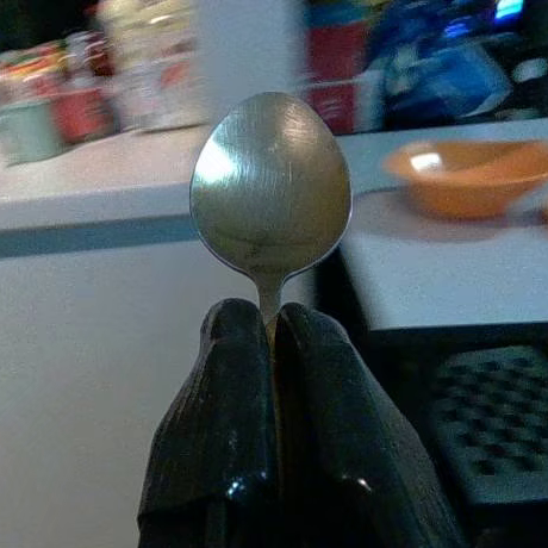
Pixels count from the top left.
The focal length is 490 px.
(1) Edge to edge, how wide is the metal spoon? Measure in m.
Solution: 0.043 meters
